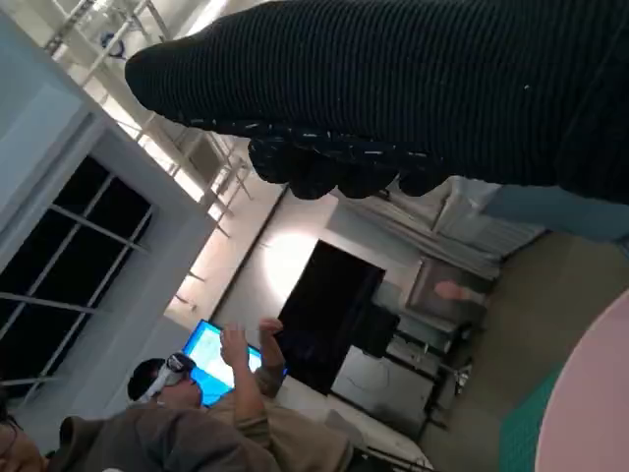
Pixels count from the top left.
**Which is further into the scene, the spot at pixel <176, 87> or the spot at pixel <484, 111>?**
The farther one is the spot at pixel <176, 87>.

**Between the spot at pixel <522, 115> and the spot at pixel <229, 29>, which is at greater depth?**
The spot at pixel <229, 29>, I'd say.

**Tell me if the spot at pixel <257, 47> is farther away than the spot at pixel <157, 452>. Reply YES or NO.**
NO

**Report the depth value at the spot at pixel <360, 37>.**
I'd estimate 7.4 cm.

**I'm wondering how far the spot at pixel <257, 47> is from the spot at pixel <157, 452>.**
My estimate is 75.5 cm.

